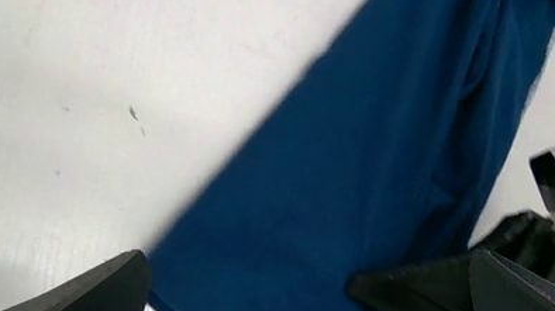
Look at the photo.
- From the wrist camera view, how far is the navy blue t-shirt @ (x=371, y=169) from the fingertips?
- Approx. 23.9 centimetres.
